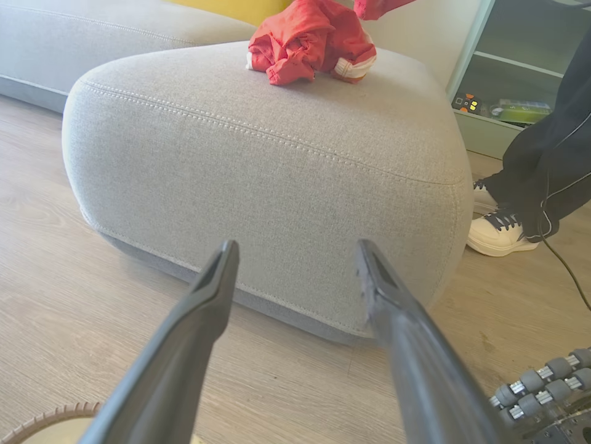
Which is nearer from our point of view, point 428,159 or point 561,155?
point 428,159

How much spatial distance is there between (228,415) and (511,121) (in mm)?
1709

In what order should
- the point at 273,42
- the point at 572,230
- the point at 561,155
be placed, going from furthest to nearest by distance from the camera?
the point at 572,230
the point at 561,155
the point at 273,42

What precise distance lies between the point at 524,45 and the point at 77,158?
1.735 metres

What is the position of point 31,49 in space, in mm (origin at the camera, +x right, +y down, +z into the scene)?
(-789, -516, 874)

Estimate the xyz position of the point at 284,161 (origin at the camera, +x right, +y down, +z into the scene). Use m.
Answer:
(-0.013, -0.067, 0.336)

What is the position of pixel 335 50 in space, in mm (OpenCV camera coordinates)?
(56, -241, 417)

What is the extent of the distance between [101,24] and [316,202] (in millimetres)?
870

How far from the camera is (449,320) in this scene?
609mm

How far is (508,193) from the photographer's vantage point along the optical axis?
84.5cm

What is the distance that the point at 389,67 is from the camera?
24.94 inches

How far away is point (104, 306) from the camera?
515 millimetres

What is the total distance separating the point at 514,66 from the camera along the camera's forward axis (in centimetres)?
132.4

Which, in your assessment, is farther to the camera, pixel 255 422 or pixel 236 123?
pixel 255 422

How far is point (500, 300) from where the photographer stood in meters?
0.677

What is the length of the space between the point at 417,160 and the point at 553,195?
2.122 ft

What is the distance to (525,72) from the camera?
4.347 feet

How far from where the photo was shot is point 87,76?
0.395 meters

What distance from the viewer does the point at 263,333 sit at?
52.5cm

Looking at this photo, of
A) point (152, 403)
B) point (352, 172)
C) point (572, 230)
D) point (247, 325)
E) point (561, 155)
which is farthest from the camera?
point (572, 230)

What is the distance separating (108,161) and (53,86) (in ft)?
2.570

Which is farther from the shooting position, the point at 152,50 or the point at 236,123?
the point at 152,50

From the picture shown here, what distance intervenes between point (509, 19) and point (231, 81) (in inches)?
59.74
